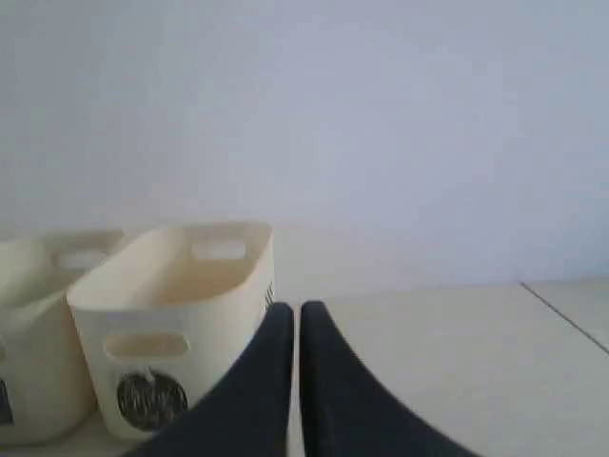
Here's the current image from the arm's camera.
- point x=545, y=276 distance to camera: 72 centimeters
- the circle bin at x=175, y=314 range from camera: 41 centimeters
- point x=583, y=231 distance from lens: 70 centimeters
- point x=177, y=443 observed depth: 6 centimeters
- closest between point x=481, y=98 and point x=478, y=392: point x=478, y=392
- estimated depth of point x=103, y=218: 67 centimeters
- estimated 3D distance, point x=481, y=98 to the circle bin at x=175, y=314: 48 centimeters
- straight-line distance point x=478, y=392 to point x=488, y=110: 37 centimeters
